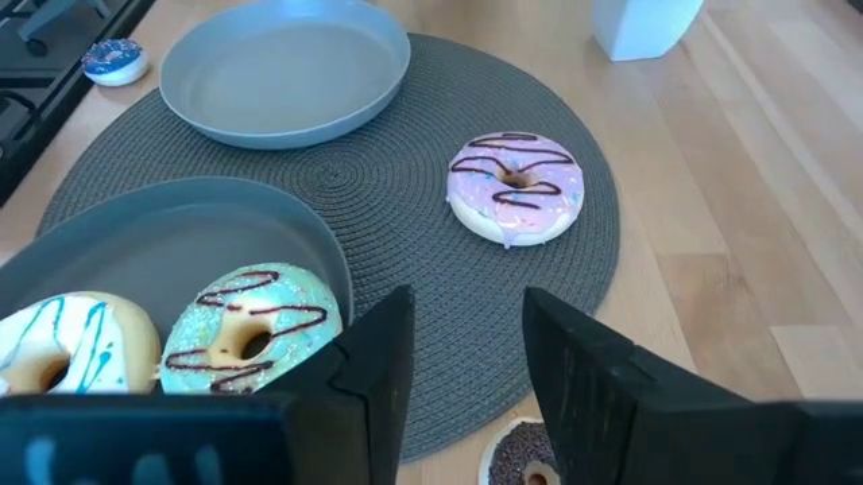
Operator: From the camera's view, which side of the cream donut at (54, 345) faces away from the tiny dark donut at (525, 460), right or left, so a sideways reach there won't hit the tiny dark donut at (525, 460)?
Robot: left
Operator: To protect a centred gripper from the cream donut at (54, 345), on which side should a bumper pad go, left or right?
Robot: left
